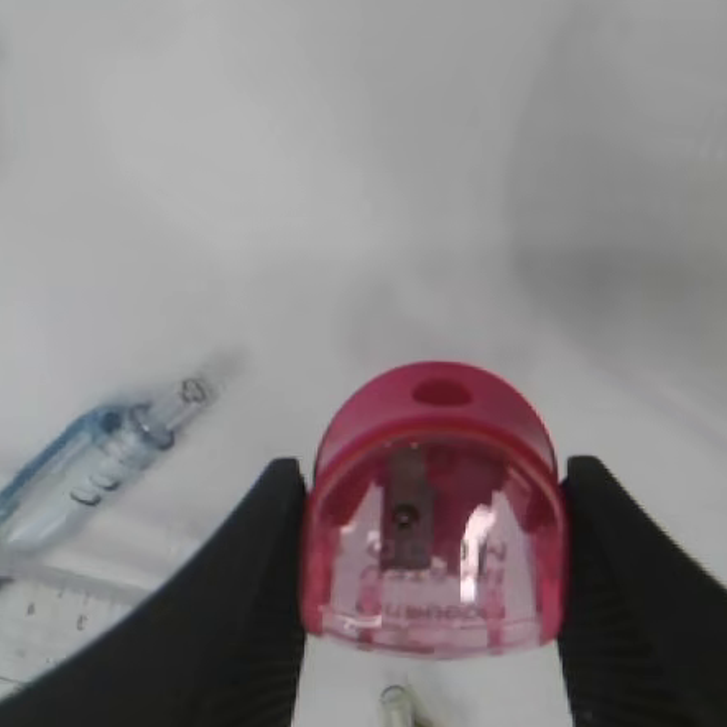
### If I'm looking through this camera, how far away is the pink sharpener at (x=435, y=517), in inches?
Roughly 3.9in.

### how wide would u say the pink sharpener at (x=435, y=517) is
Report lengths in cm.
Roughly 3.2cm.

